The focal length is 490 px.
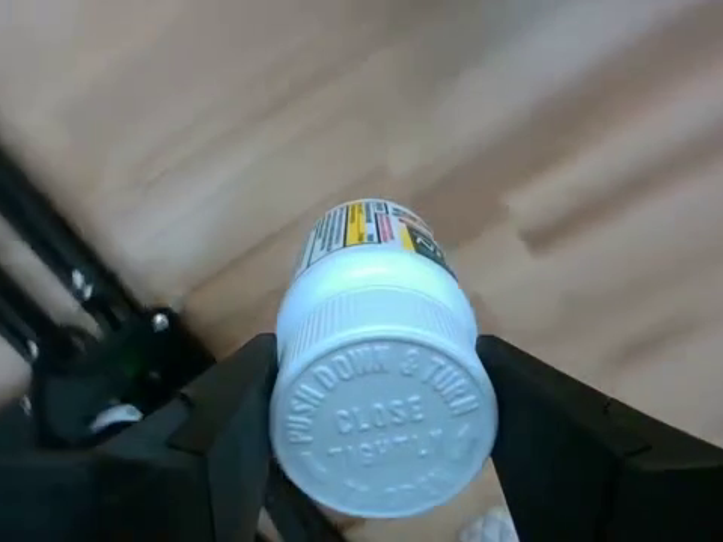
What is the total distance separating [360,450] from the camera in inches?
3.73

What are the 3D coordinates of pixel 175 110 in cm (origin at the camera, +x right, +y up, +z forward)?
(-10.4, 8.9, 26.7)

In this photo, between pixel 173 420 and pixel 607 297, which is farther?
pixel 607 297

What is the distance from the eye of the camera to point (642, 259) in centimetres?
32.4

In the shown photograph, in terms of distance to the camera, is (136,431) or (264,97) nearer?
(136,431)

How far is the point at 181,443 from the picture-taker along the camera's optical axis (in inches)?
2.34

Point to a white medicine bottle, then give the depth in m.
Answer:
(380, 395), 0.091 m

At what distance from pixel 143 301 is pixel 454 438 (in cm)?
26.4

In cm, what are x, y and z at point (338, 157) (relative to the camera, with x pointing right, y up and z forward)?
(-1.4, 6.6, 28.4)

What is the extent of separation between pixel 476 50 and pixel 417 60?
0.033 metres

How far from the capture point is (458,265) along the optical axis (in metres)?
0.315

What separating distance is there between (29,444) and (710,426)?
0.478 metres

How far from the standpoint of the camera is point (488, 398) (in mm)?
89

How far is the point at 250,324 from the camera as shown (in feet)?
1.042

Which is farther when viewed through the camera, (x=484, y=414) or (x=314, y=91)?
(x=314, y=91)

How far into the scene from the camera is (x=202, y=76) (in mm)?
262

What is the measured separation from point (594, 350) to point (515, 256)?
0.314 feet

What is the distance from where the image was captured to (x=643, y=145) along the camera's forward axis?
29.7 centimetres
